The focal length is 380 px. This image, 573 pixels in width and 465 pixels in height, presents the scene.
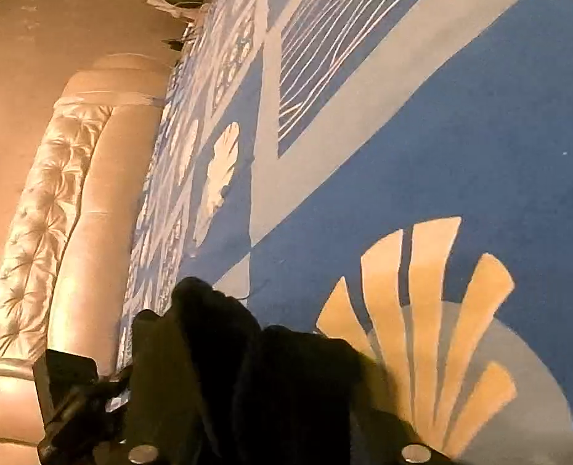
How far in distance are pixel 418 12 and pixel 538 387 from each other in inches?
5.75

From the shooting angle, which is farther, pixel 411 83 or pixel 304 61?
pixel 304 61

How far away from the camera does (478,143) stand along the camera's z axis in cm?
9.8

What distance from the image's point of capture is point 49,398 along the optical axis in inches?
11.46

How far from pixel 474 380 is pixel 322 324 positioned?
77 millimetres

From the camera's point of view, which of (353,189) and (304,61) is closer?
(353,189)

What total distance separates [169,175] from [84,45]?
187.6cm

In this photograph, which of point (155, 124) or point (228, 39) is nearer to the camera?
point (228, 39)

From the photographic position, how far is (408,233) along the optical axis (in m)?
0.118

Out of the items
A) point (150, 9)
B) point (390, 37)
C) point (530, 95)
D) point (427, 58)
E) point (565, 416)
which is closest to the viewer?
point (565, 416)

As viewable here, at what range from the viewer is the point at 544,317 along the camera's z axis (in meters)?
0.069

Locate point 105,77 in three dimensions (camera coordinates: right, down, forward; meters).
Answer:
(-0.891, -0.808, 1.642)

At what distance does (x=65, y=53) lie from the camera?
192.4cm

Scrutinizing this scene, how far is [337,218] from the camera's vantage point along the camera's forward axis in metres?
0.159

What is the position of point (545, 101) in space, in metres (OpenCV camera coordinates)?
(0.067, -0.037, 0.078)

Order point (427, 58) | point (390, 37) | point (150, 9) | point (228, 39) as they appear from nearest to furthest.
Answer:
point (427, 58) → point (390, 37) → point (228, 39) → point (150, 9)

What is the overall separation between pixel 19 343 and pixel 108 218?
0.578 meters

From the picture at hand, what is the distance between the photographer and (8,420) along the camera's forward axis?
0.910 meters

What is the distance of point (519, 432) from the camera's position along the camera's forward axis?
0.212 feet

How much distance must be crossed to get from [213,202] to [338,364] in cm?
29.1

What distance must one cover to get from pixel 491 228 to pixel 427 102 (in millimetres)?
56

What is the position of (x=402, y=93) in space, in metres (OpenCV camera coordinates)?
(0.045, -0.055, 0.137)

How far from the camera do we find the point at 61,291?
1168 millimetres
